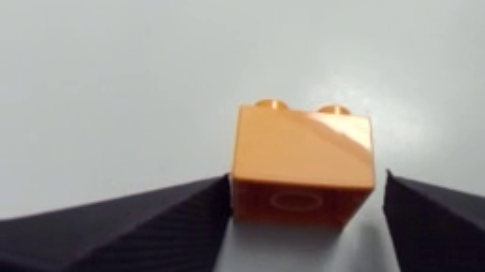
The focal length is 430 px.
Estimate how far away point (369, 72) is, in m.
0.15
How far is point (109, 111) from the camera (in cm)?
12.5
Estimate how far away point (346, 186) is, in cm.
11.2
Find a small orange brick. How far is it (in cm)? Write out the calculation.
Position in the image: (305, 151)
Edge pixels: (233, 157), (373, 169)
Apparent span = √((373 - 233)² + (169 - 157)²) = 141 px
True span ≈ 3.9 cm
Depth = focal length × true span / apparent span = 430 × 3.9 / 141 = 11.9 cm
